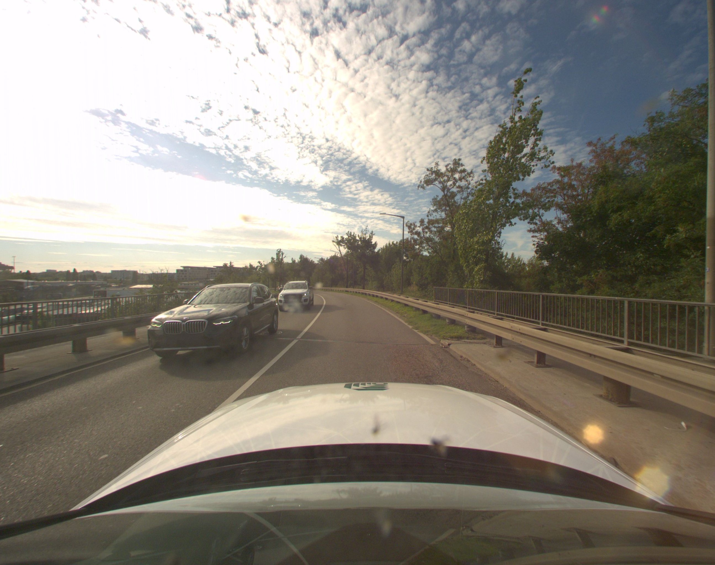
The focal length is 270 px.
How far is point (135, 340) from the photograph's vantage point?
740cm

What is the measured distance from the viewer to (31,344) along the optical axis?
194 inches

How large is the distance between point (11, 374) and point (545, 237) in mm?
16857

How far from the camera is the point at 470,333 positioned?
22.4ft

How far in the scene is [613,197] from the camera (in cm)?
740

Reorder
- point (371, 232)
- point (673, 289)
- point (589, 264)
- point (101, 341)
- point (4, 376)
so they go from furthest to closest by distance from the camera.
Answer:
point (371, 232) > point (589, 264) > point (101, 341) > point (673, 289) > point (4, 376)

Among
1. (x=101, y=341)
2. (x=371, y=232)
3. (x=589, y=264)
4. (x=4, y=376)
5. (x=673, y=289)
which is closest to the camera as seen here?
(x=4, y=376)

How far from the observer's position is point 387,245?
46.0 m

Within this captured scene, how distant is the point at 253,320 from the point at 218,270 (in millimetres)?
54643

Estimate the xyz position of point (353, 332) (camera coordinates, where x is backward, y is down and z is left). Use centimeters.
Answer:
(-827, 158, 29)

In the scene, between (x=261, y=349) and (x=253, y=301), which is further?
(x=253, y=301)

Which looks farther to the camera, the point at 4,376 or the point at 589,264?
the point at 589,264

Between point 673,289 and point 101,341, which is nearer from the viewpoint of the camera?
point 673,289

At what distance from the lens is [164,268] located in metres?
21.9

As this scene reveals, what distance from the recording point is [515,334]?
4486mm

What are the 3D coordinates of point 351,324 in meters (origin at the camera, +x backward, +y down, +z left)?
(-9.90, 1.60, 0.41)

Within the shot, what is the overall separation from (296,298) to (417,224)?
9899 mm

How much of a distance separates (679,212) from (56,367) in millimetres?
14817

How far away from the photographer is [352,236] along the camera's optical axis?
3466 cm

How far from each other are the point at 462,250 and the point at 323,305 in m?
9.89

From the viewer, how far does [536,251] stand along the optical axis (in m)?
12.4

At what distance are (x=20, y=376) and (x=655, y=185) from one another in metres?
13.9

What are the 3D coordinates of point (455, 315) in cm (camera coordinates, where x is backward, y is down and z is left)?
(-725, 93, -252)
